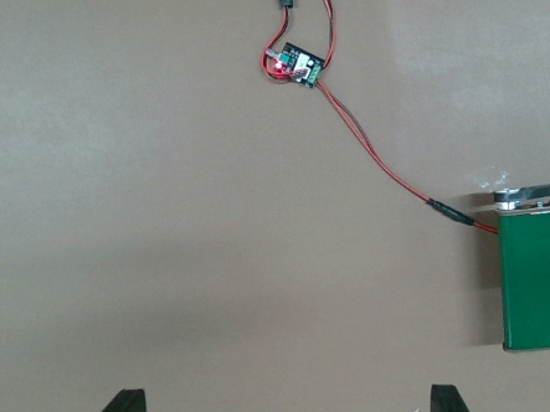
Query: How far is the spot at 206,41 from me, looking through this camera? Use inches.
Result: approximately 22.2 inches
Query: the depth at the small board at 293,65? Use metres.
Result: approximately 0.545 metres
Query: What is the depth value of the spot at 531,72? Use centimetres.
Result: approximately 52.5 centimetres
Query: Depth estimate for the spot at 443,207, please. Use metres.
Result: approximately 0.552 metres
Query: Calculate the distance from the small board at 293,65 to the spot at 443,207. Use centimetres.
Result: approximately 24.0 centimetres
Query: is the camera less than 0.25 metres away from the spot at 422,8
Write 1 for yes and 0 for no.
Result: 0
